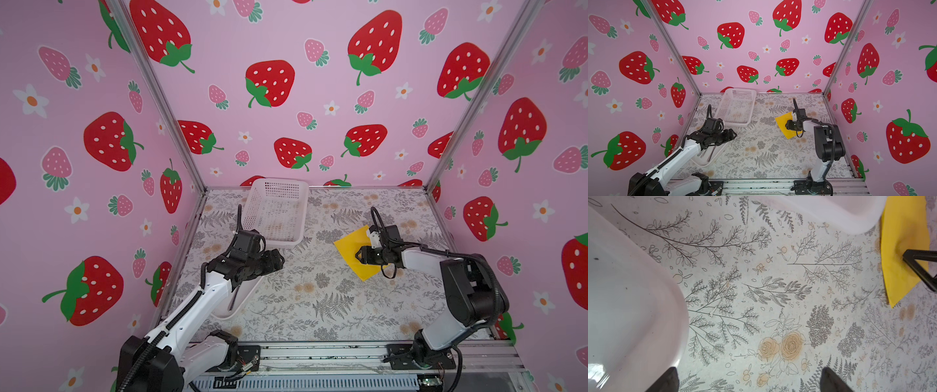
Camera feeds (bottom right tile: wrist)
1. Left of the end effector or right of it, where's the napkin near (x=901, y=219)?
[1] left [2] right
2
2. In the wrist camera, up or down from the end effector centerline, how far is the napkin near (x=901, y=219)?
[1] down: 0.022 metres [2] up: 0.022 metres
2
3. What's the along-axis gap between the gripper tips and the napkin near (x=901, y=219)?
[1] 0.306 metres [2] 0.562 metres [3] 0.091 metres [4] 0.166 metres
1
